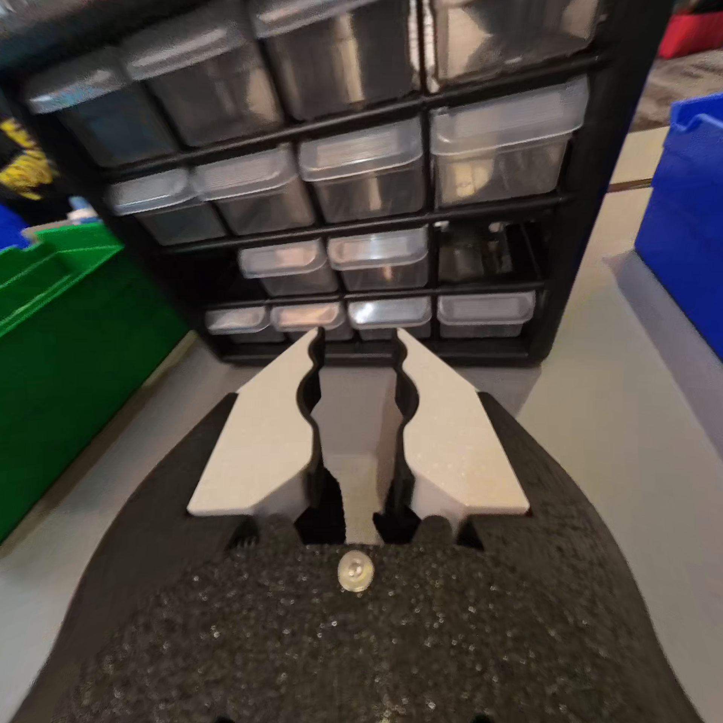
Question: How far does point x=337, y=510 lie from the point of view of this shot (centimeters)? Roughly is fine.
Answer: About 18 cm from the camera.

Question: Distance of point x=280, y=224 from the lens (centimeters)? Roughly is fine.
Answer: 18 cm.

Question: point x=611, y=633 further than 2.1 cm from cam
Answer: yes

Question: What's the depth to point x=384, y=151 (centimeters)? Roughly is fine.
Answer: It's 13 cm away.

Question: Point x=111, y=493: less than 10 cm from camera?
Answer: no

